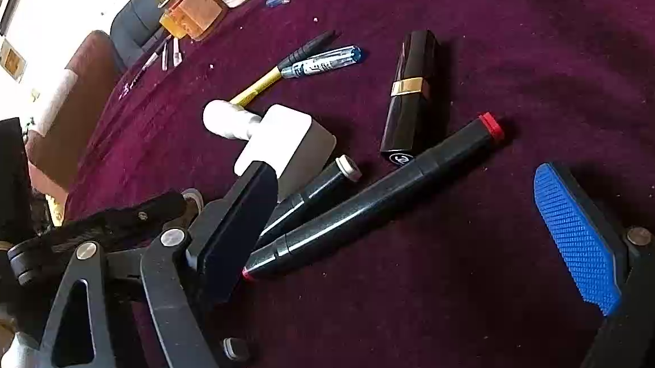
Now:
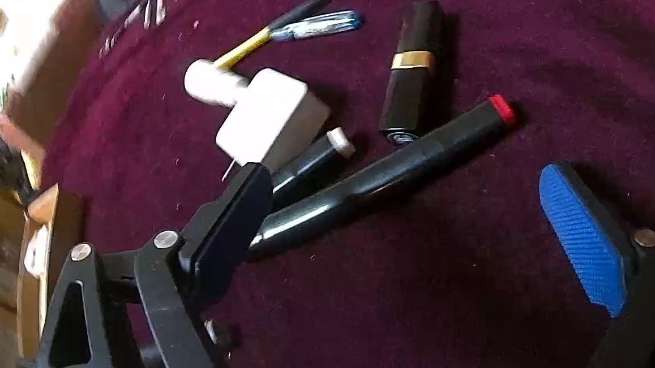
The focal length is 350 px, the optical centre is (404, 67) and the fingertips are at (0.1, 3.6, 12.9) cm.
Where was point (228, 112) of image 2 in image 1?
[243, 146]
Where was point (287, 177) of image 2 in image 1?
[298, 201]
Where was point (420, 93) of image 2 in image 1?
[416, 116]
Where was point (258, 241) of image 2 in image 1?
[273, 258]
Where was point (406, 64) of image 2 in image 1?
[403, 90]
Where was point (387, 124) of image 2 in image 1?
[387, 147]
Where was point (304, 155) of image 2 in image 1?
[314, 181]
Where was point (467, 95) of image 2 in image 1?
[461, 115]
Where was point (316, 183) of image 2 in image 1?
[326, 206]
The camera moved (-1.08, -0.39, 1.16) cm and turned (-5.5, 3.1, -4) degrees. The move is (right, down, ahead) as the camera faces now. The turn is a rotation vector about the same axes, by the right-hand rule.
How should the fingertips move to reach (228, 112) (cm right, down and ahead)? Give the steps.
In image 1: (243, 146)
Lens distortion: too large to triangulate
Depth by eye ≈ 21.8 cm
Right of the camera ≈ -12.1 cm
Down from the camera ≈ 3.1 cm
Offset = (right, down, depth) - fingertips = (-12.1, 3.1, 21.8) - (0.1, 3.6, 12.9) = (-12.2, -0.5, 8.9) cm
If I closed now, would that point be between the fingertips? no
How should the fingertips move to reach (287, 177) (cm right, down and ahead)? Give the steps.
In image 1: (298, 201)
Lens distortion: too large to triangulate
Depth by eye ≈ 15.0 cm
Right of the camera ≈ -5.4 cm
Down from the camera ≈ 5.1 cm
Offset = (right, down, depth) - fingertips = (-5.4, 5.1, 15.0) - (0.1, 3.6, 12.9) = (-5.5, 1.5, 2.1) cm
If I closed now, would that point be between the fingertips? no
